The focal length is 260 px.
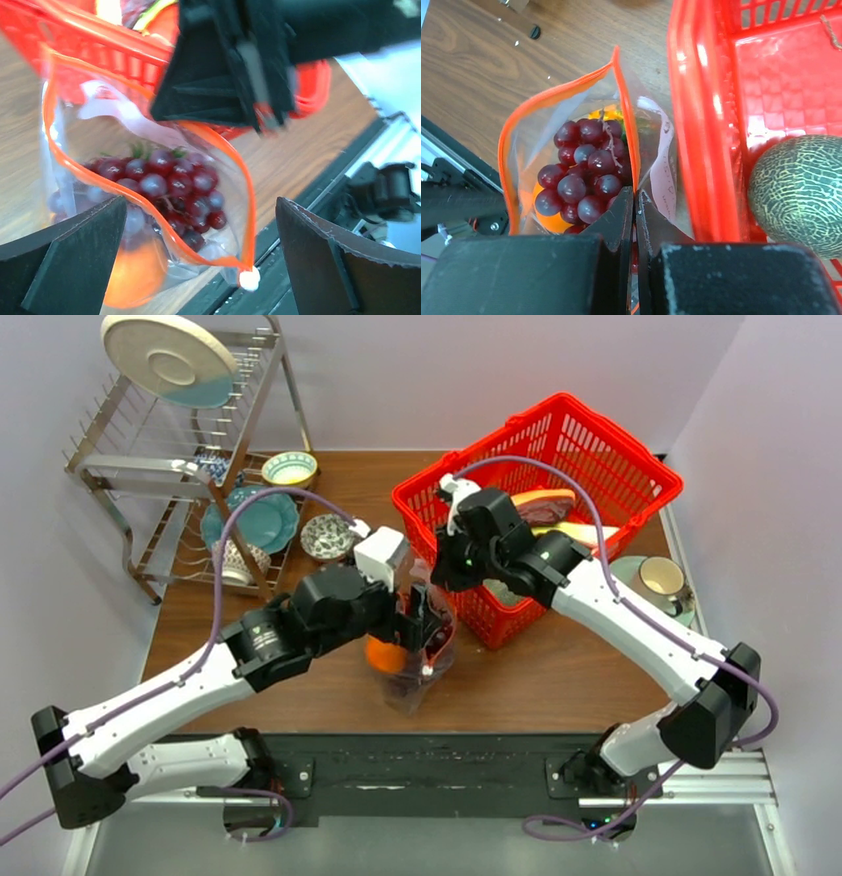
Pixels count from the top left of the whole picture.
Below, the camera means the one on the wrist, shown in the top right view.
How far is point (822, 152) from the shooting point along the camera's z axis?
0.715ft

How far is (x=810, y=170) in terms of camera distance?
0.699 ft

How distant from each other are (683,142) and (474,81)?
1.598 feet

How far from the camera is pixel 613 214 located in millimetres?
101

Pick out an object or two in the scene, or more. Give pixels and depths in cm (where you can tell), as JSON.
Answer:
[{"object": "netted melon", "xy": [798, 190], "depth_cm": 21.3}, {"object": "white label", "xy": [660, 163]}]

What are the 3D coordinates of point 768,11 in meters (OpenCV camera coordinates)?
(0.143, -0.165, 0.278)

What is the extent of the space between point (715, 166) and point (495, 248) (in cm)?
10.2

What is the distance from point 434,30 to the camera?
0.485 meters

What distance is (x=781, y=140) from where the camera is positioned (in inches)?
12.47

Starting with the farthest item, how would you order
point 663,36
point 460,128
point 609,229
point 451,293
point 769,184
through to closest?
point 460,128 > point 663,36 > point 769,184 > point 609,229 > point 451,293

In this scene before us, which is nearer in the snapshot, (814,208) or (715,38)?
(715,38)

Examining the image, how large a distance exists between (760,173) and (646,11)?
10.66 inches

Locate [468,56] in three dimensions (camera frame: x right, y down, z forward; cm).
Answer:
(-30.7, -19.2, 46.4)

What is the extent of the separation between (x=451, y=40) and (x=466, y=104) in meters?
0.120

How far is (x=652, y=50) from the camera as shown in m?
0.362

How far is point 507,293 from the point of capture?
0.030m

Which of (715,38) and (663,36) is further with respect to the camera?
(663,36)

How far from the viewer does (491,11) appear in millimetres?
343
